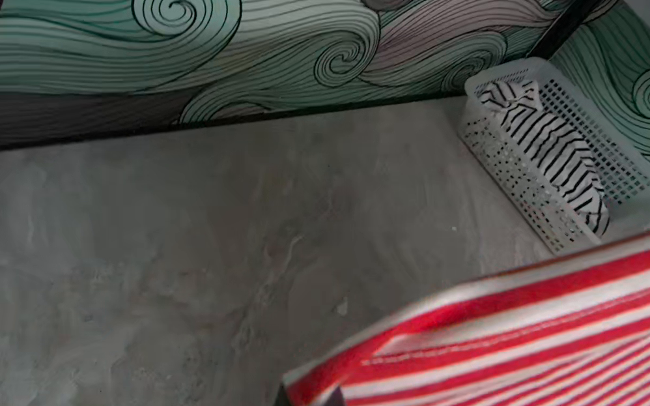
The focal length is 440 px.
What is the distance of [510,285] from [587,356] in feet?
0.140

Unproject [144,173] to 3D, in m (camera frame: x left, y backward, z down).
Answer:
(0.256, -0.608, -0.042)

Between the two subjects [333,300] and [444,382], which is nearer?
[444,382]

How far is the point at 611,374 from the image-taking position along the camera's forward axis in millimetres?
154

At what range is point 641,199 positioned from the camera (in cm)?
82.3

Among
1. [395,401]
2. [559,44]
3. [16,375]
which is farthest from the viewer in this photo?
[559,44]

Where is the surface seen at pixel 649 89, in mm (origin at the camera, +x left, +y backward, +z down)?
(-579, -801, -195)

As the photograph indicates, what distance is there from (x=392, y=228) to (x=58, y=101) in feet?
1.669

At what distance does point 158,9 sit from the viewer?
20.06 inches

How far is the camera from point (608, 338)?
0.142 metres

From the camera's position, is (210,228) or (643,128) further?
(643,128)

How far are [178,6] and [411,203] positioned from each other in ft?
1.495

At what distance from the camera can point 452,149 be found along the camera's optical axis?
840mm

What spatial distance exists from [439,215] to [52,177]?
1.908 ft

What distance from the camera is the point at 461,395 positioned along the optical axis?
12.0 cm

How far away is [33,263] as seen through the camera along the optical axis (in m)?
0.510

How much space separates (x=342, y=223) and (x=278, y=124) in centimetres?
19.2

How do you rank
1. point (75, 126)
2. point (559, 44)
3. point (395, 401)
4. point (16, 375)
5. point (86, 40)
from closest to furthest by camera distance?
1. point (395, 401)
2. point (16, 375)
3. point (86, 40)
4. point (75, 126)
5. point (559, 44)

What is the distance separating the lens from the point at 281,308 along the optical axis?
583mm

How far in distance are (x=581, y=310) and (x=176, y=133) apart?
2.026 feet

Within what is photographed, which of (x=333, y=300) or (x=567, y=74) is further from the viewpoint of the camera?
(x=567, y=74)

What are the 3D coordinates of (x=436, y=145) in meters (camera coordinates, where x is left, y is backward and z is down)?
(-0.207, -0.830, -0.106)

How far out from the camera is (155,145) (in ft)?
2.082
